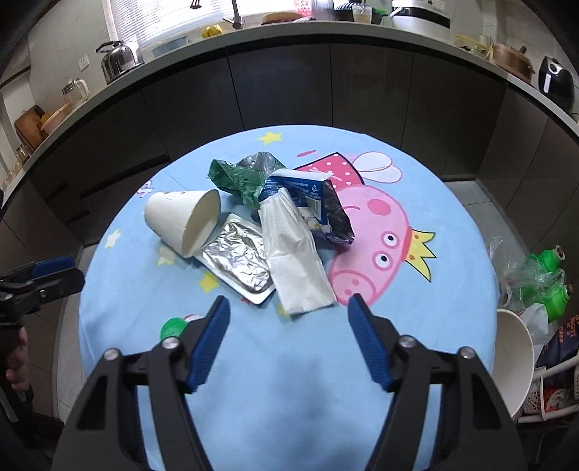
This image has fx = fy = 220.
> In this picture, how far from the camera is the point at [452, 283]? Reply in plain English.
17.8cm from the camera.
> What distance is the surface at [420, 287] from the camera at? Reply in plain English.
18.3cm from the camera.
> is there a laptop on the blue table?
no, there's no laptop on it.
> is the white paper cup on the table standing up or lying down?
lying on its side
> From this vantage point, how far off is the surface at [189, 81]? Reply in plain English.
Somewhere near 55.6cm.
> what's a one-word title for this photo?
clutter
